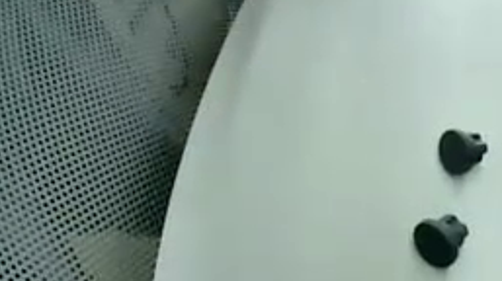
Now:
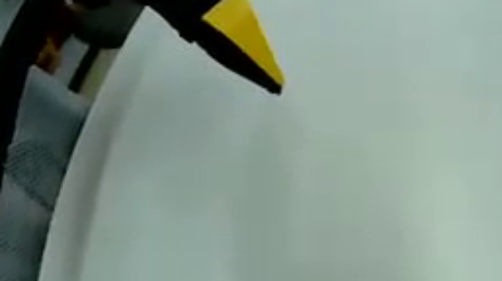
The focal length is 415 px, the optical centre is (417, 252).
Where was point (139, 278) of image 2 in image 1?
[398, 34]
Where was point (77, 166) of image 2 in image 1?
out of view
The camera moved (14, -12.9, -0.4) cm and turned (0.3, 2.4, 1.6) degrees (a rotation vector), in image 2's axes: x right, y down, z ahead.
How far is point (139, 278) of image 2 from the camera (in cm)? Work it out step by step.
Match in image 1: (398, 34)
Lens distortion: too large to triangulate
Depth ≈ 20.2 cm
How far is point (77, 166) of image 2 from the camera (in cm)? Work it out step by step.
Match in image 1: out of view, so can't triangulate
Depth ≈ 22.7 cm
